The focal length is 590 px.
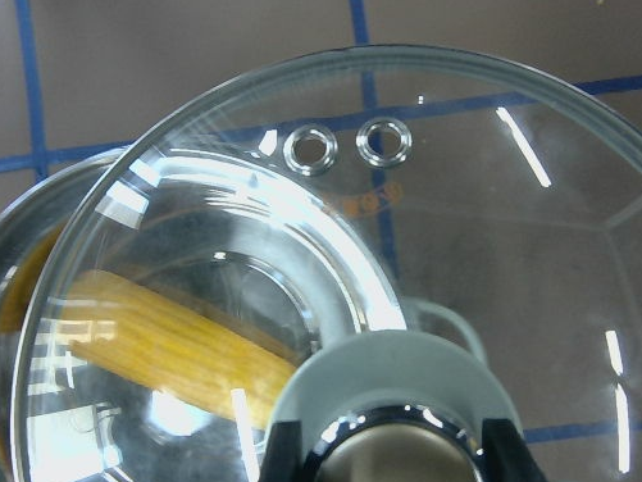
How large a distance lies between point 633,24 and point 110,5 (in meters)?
0.380

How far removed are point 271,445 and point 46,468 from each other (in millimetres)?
120

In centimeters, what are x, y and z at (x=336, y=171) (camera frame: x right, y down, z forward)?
(0.6, -2.8, 23.7)

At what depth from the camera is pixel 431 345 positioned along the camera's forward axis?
16.2 cm

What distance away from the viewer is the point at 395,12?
1.392 feet

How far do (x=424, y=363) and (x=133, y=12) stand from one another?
1.246ft

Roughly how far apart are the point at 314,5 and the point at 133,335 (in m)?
0.290

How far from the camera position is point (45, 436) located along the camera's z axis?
22.0 cm

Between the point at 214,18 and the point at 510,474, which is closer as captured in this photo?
the point at 510,474

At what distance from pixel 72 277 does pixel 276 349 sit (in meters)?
0.084

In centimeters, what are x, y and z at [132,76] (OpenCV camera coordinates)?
(-13.7, -12.0, 43.6)

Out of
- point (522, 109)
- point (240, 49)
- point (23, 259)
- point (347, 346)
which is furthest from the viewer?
point (240, 49)

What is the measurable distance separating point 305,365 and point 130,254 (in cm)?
9.6

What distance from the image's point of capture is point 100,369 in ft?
0.764

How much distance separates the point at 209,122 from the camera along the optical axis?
213 millimetres

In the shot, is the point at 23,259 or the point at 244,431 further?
the point at 23,259

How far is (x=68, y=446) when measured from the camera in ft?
0.735

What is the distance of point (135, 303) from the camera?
23.6 centimetres

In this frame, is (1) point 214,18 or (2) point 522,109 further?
(1) point 214,18

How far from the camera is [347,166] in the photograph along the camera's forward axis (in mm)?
237

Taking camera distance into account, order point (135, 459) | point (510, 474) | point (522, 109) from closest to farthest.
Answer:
point (510, 474), point (522, 109), point (135, 459)

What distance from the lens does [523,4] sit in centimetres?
41.9

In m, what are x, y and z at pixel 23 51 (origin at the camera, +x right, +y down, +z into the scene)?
(-0.217, -0.138, 0.441)
